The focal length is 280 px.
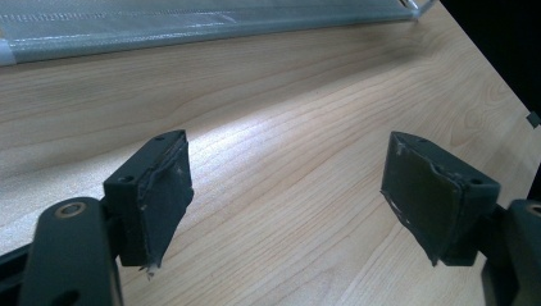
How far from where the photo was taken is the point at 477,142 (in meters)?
0.32

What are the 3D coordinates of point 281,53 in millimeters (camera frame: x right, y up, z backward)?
(9, 80, -223)

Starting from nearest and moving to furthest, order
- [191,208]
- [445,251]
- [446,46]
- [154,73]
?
[445,251] < [191,208] < [154,73] < [446,46]

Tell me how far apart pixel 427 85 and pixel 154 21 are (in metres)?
0.30

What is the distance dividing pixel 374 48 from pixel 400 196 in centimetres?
25.1

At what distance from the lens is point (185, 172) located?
3.96 inches

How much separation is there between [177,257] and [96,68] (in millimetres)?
108

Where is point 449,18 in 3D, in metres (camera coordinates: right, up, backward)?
(0.304, 0.229, -0.468)

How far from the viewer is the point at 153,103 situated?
154mm

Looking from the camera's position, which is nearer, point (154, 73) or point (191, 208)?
point (191, 208)

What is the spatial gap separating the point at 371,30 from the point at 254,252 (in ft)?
0.93

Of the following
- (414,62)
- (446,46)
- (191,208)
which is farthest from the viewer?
(446,46)

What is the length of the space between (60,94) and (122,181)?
0.10 m

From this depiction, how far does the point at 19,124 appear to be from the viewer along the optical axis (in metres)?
0.12

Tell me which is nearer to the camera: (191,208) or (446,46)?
(191,208)

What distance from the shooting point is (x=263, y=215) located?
0.513ft

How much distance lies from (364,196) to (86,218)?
0.572 feet

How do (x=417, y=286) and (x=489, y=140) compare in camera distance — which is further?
(x=489, y=140)

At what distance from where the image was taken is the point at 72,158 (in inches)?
4.91

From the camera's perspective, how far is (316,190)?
181 millimetres

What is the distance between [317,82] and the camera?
22.8 centimetres

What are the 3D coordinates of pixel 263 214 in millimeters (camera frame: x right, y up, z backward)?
(-4, -35, -156)

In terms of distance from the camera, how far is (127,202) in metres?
0.07
